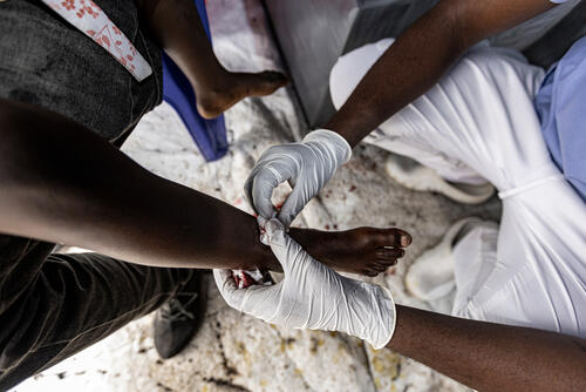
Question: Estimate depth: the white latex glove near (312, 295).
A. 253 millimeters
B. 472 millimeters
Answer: B.

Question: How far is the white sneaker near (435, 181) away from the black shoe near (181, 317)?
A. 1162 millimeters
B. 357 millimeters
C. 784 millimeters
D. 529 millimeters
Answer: D.

